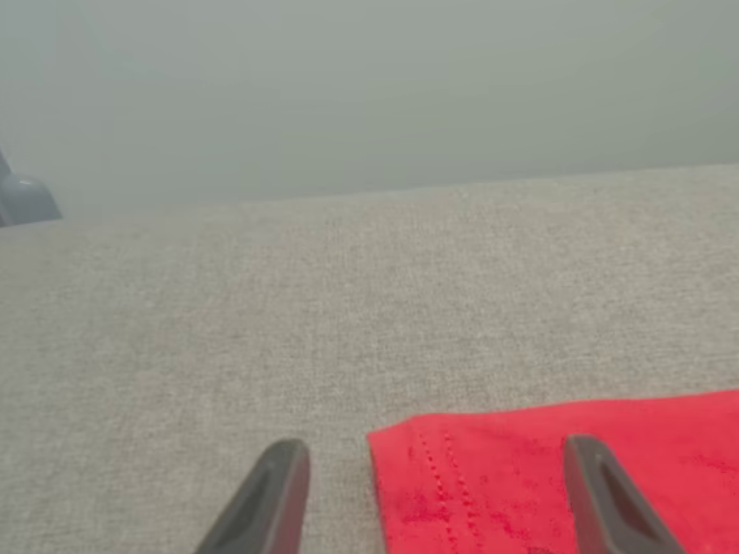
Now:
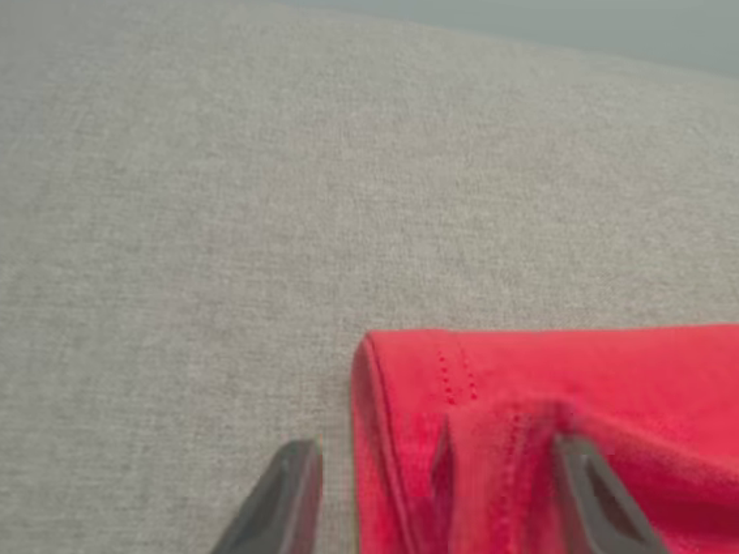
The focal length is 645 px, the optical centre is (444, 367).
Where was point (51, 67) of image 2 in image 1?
[7, 439]
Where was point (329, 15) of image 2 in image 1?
[365, 233]
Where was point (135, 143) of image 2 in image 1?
out of view
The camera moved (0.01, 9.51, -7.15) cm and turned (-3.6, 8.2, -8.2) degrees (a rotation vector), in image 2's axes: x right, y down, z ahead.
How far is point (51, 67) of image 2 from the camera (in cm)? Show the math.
Match in image 1: (7, 439)
Lens distortion: too large to triangulate
Estimated depth ≈ 21.8 cm
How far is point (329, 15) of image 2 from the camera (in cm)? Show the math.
Match in image 1: (365, 233)
Lens distortion: small
Corrected for the turn = (365, 233) rotated by (3.6, -8.2, 8.2) degrees = (291, 169)
Disparity in y = 169 − 15 = 154 px
Pixels from centre = 169 − 367 = -198 px
Depth = (focal length × move down − pixels from centre × move ahead) / disparity = (645 × 9.51 − (-198) × (-7.15)) / 154 = (6133.95 − 1415.7) / 154 = 4718.25 / 154 = 30.6 cm
